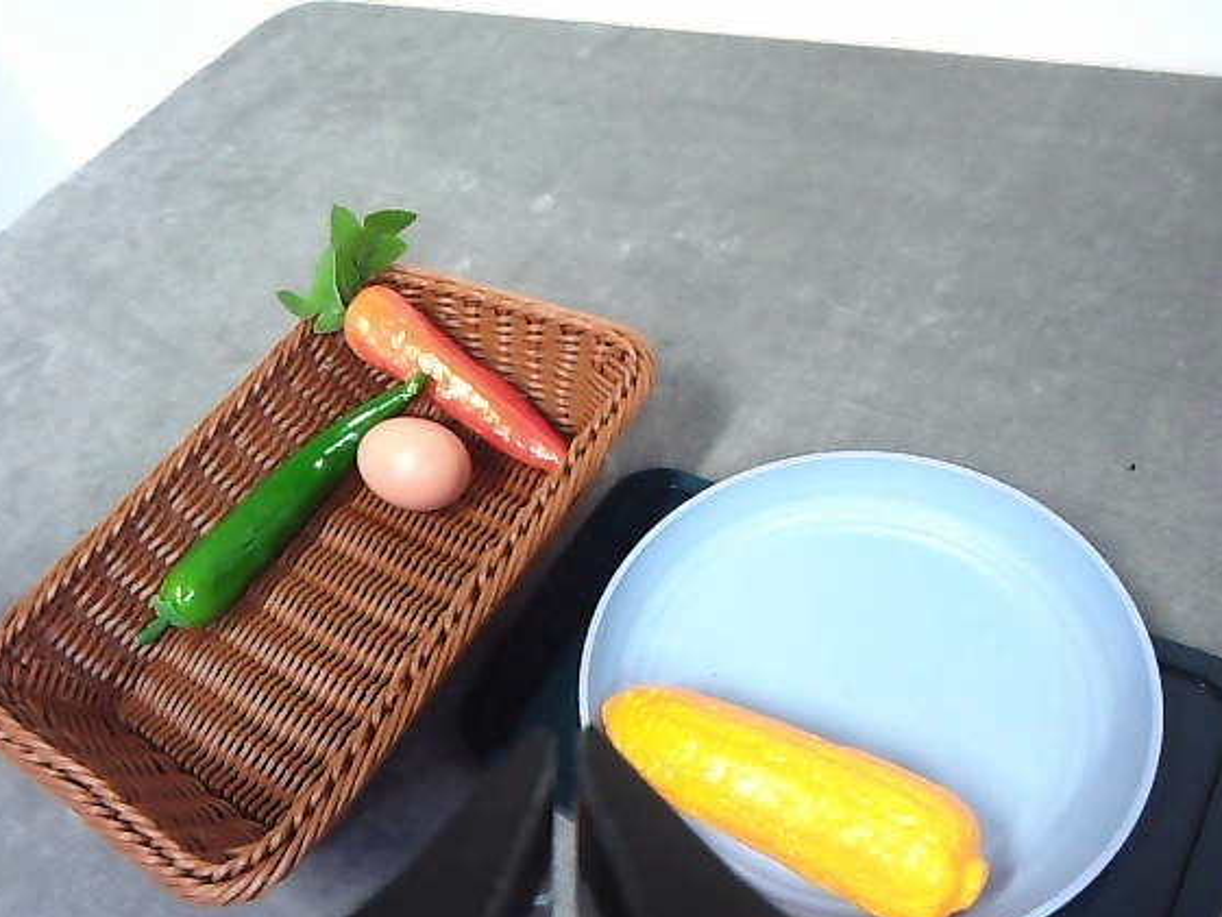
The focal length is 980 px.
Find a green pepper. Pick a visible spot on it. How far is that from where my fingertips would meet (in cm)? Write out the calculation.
Where the fingertips would meet: at (567, 755), depth: about 12.3 cm
Green pepper: at (271, 521), depth: about 47.0 cm
Forward = object depth - fingertip depth = 47.0 - 12.3 = 34.7 cm
Right of the fingertips: about -13.9 cm
Down from the fingertips: about -2.9 cm
Distance = sqrt(forward^2 + right^2 + down^2) = sqrt(34.7^2 + (-13.9)^2 + (-2.9)^2) = 37.5 cm
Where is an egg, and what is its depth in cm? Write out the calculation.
Location: (414, 462)
Opposite edges: (358, 463), (471, 463)
Size in pixels = 471 - 358 = 113 px
True size: about 5.3 cm
Depth = focal length * true size / size in pixels = 980 * 5.3 / 113 = 46.0 cm
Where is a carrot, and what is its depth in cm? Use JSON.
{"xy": [451, 377], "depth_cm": 48.1}
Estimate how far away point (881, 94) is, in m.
0.628
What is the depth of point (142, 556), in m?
0.464
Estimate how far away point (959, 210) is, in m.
0.545
